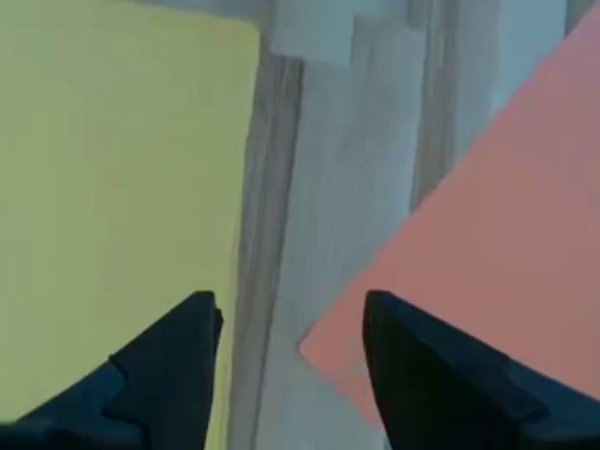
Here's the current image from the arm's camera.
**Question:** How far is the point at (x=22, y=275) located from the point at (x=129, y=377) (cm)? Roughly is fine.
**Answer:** approx 21 centimeters

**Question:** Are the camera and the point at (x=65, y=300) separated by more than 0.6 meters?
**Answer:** nope

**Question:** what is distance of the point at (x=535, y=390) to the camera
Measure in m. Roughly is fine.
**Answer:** Depth: 0.07 meters.

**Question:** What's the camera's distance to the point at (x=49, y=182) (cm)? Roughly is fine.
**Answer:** It's roughly 25 centimeters from the lens.

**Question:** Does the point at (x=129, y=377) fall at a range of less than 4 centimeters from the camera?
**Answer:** nope

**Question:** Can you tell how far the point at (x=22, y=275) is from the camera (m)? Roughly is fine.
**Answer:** The depth is 0.25 meters.

